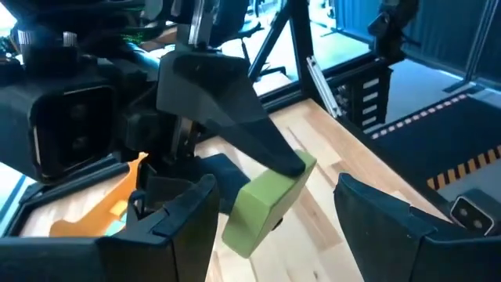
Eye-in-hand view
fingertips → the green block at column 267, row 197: 1.3 cm
